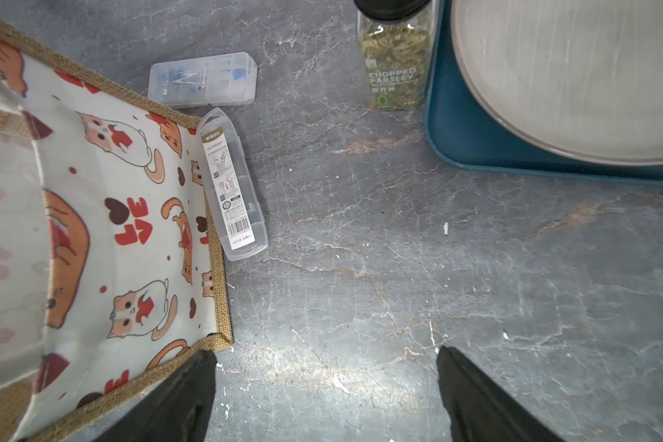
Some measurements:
> Measured horizontally, which side edge of the photo is a longer distance from the blue tray seen at (x=467, y=139): right or left?
Left
> Suppose someone pokes the pale round plate seen at (x=575, y=69) so it slides left in the picture; does it go toward the centre or away from the centre of the frame?
Toward the centre
